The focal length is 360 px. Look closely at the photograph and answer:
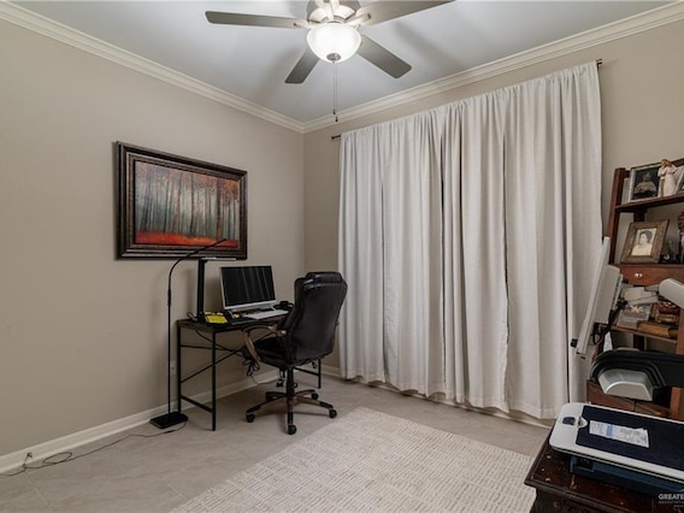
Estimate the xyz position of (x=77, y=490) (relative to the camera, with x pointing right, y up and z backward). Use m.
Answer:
(-1.39, -1.23, -1.88)

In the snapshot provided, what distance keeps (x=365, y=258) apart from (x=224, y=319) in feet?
4.71

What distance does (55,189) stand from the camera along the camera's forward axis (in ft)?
7.54

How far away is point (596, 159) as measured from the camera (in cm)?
236

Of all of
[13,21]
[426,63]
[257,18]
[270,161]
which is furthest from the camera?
[270,161]

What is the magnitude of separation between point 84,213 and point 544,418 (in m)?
3.50

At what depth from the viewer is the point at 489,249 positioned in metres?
2.78

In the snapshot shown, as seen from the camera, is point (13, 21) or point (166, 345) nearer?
point (13, 21)

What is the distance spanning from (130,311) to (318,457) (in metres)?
1.71

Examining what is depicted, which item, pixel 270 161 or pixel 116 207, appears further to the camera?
pixel 270 161

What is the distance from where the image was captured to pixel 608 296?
925mm

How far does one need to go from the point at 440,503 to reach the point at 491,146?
2.41 meters

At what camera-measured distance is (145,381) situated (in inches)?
107

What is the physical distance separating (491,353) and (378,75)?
2.41 metres

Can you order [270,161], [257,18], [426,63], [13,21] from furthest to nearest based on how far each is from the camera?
[270,161] → [426,63] → [13,21] → [257,18]

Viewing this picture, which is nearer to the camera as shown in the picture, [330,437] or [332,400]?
[330,437]

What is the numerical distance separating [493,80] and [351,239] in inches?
71.5

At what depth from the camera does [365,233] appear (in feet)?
11.5

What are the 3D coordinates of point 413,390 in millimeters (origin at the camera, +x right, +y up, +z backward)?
(646, -1209, -3213)

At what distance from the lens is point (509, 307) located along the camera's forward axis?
2.69 m

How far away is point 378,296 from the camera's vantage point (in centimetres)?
340

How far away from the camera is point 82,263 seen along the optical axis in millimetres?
2416

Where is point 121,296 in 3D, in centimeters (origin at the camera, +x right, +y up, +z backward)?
(-161, -29, -260)
